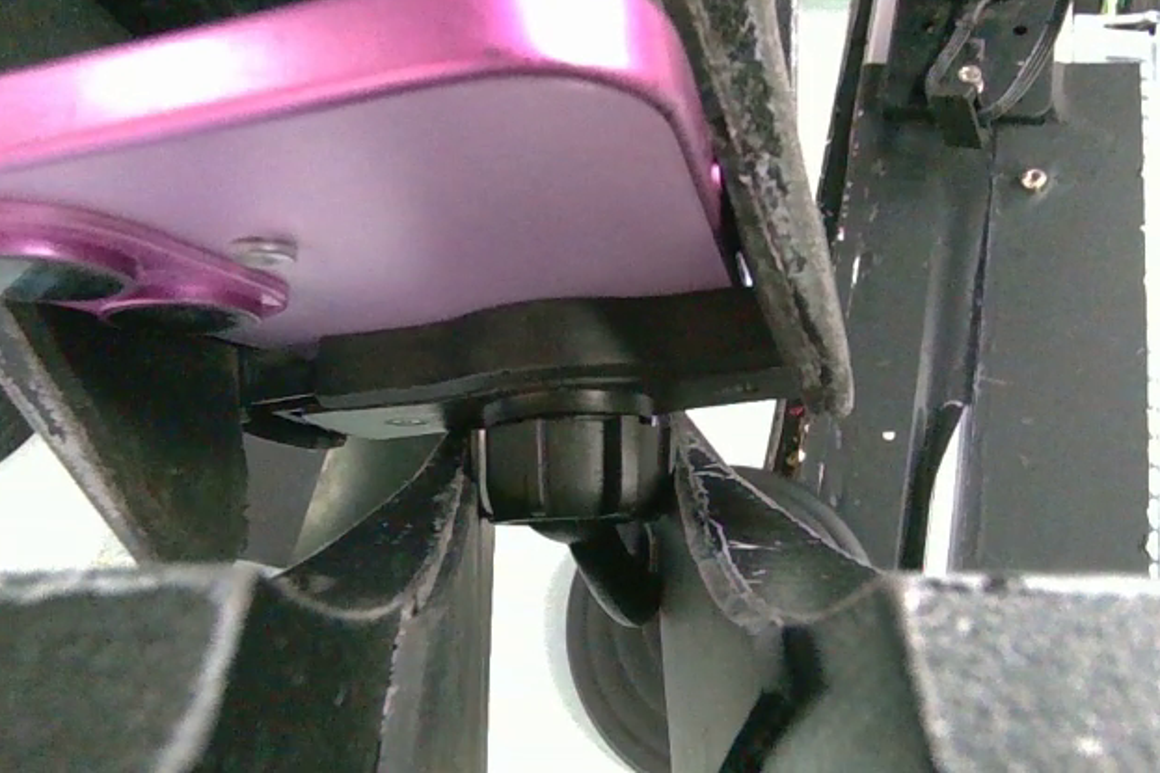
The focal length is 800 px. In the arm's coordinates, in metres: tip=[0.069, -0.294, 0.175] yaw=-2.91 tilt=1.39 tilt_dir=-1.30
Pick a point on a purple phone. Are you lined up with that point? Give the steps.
Purple phone: at (408, 153)
Spot straight below the gripper: (590, 423)
Offset right in the picture ≈ 0.005 m, after correcting for the viewing angle (in raw pixels, the point is left of the landing spot)
Offset up in the picture ≈ -0.015 m, after correcting for the viewing angle (in raw pixels, the point is above the landing spot)
Picture right, in the arm's axes = (cos(yaw), sin(yaw)) = (cos(-2.91), sin(-2.91)) = (-0.973, -0.230)
Picture up, in the arm's axes = (-sin(yaw), cos(yaw)) = (0.230, -0.973)
Move = offset right × picture right + offset up × picture up = 0.005 × (-0.973, -0.230) + (-0.015) × (0.230, -0.973) = (-0.008, 0.013) m
Target = tip + move = (0.069, -0.294) + (-0.008, 0.013) = (0.061, -0.281) m
Length of the move = √((-0.008)² + 0.013²) = 0.015 m
Lined up (within 0.02 m)? 0.015 < 0.02, so yes
